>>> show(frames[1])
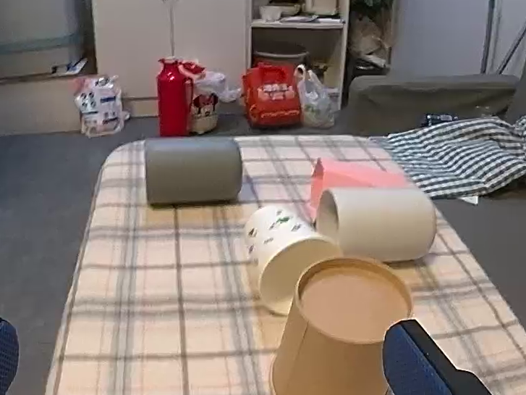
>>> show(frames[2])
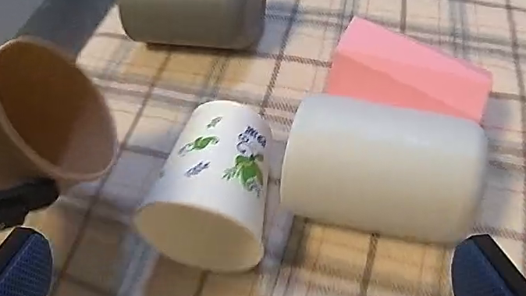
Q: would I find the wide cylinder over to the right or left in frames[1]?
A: left
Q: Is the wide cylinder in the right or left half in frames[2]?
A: right
